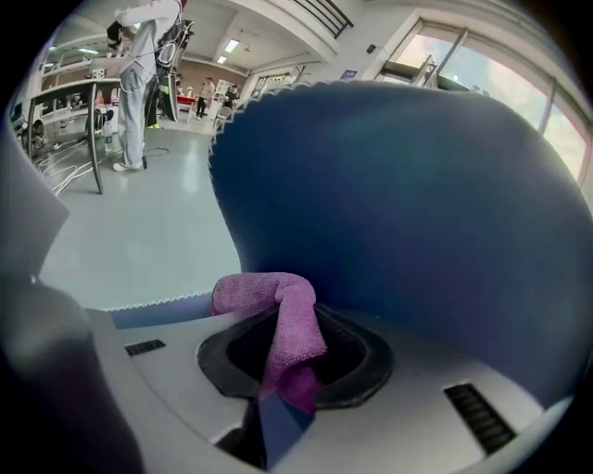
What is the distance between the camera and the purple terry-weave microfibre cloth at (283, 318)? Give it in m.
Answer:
approximately 0.083 meters
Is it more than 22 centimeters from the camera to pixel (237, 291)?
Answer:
no
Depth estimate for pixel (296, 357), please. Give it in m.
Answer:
approximately 0.070 meters
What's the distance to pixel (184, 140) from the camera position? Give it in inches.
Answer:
approximately 62.3 inches
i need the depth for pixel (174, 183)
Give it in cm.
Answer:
approximately 95.3 centimeters
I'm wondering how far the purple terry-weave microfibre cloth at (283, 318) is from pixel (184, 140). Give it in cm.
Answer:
approximately 278.4 centimeters
